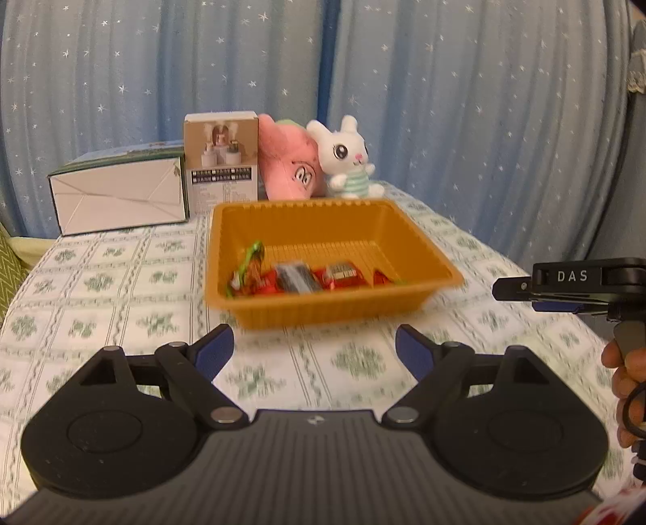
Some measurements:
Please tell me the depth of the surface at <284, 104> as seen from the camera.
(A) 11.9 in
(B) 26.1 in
(B)

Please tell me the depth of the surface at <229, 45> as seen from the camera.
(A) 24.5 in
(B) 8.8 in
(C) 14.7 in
(A)

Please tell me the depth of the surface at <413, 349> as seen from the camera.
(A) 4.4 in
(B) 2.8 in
(A)

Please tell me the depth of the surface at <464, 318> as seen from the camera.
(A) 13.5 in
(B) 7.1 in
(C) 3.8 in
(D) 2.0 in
(A)

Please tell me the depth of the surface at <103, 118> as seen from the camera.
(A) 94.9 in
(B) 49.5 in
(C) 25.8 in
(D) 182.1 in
(C)

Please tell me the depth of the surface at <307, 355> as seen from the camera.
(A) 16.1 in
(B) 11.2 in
(B)

